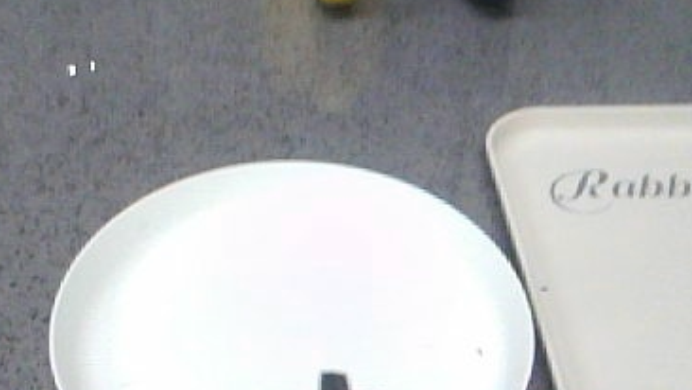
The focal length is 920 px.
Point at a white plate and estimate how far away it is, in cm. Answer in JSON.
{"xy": [256, 279], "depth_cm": 39.9}
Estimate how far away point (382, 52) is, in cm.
53.8
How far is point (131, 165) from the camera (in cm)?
45.9
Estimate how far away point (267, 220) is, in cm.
42.2
